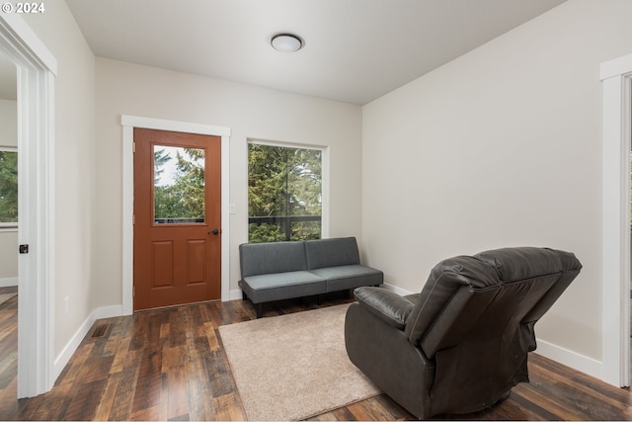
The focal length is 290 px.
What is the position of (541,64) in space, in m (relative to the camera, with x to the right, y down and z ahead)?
(1.83, -1.19, 2.31)

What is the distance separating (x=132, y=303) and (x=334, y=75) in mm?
3474

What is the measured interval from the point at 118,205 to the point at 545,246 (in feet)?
13.4

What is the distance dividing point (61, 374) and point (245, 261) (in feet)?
5.92

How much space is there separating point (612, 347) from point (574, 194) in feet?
3.50

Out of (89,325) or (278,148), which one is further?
(278,148)

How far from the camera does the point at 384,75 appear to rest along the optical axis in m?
3.43

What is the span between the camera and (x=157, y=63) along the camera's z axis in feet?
10.3

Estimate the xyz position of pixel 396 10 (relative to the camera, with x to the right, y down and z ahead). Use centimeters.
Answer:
(64, -160, 228)

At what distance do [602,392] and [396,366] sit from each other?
57.5 inches

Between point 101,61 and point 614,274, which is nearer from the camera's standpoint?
point 614,274

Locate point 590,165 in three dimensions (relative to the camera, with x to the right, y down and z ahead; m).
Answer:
(1.97, -0.33, 2.05)

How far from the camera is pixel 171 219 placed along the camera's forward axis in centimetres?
334

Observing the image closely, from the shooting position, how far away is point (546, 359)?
7.45 ft

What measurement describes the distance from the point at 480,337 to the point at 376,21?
2474 millimetres

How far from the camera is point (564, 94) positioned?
7.16ft

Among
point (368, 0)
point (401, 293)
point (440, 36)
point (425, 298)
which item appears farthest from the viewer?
point (401, 293)

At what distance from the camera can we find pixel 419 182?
3.48 m

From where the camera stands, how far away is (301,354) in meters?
2.31

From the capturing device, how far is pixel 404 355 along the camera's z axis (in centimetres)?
152

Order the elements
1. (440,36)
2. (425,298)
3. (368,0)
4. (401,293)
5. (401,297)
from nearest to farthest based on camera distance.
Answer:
(425,298), (401,297), (368,0), (440,36), (401,293)

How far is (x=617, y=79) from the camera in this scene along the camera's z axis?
1.91 metres

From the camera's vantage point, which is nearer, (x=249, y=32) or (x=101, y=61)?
(x=249, y=32)
